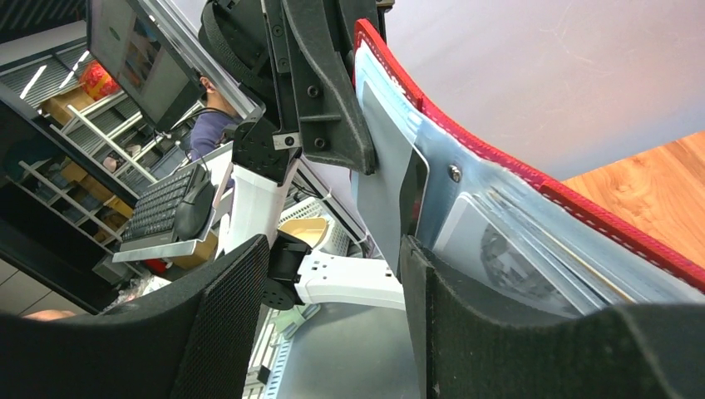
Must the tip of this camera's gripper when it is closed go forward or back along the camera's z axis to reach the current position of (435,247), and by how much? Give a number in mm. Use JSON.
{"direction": "back", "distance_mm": 19}

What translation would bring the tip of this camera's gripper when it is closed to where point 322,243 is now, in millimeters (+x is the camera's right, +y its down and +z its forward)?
(-51, 79, 611)

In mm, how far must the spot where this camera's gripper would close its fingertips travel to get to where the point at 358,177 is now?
41

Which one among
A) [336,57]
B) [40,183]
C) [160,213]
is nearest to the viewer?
[336,57]

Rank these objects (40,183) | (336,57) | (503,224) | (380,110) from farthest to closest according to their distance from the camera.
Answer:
(40,183), (336,57), (380,110), (503,224)

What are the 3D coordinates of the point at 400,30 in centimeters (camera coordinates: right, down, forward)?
(8.0, -26.3, 56.0)

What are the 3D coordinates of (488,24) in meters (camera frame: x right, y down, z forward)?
(0.209, -0.260, 0.534)

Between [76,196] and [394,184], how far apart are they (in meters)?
4.772

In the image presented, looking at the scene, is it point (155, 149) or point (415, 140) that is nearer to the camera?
point (415, 140)

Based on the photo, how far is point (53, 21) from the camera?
12.019ft

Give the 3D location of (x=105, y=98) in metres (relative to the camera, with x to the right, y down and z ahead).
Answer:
(-2.584, -1.048, 3.752)

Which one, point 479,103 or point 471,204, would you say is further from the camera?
point 479,103

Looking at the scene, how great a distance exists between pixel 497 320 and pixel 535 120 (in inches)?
25.06

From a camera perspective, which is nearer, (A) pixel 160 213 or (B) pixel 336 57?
(B) pixel 336 57

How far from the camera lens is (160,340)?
0.064m

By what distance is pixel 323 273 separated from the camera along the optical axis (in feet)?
1.580

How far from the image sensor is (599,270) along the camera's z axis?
8.2 centimetres

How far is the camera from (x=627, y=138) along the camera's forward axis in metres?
0.593

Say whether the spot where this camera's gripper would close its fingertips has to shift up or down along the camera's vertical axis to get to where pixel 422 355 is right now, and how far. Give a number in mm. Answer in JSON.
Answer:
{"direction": "down", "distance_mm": 27}

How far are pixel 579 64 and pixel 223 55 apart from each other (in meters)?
0.532

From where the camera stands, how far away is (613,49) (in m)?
0.525

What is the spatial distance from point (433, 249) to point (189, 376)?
0.088m

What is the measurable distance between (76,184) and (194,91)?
14.195 ft

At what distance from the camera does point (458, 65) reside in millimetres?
576

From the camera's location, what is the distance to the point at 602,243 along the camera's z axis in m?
0.081

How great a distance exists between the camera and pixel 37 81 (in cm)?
366.4

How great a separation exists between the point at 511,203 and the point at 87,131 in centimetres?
458.1
